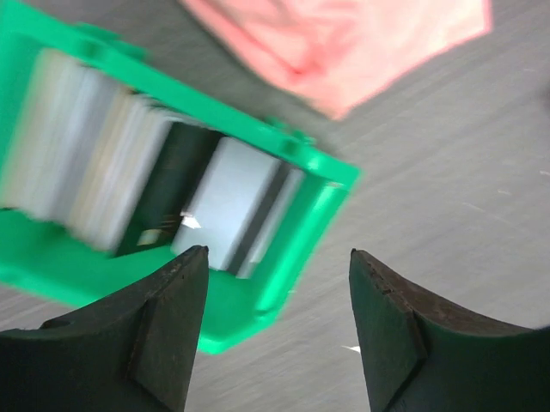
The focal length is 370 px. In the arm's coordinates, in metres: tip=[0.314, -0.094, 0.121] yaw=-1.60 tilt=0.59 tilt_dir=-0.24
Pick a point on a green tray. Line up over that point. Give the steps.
Green tray: at (16, 251)
Spot straight below the gripper: (259, 193)
Offset right in the image: about -0.124 m
Offset up in the image: about -0.012 m
Image right, in the arm's axes = (cos(yaw), sin(yaw)) = (cos(-1.60), sin(-1.60)) = (-0.029, -1.000)
Image up, in the arm's axes = (-sin(yaw), cos(yaw)) = (1.000, -0.029)
Move = offset right * image right + offset up * image up = -0.124 * (-0.029, -1.000) + (-0.012) * (1.000, -0.029) = (-0.008, 0.124) m
Goal = tip + move = (0.314, -0.094) + (-0.008, 0.124) = (0.306, 0.030) m
Distance to move = sqrt((-0.008)^2 + 0.124^2) = 0.124 m
Lined up before the move (within 0.02 m)? 0.124 >= 0.02, so no
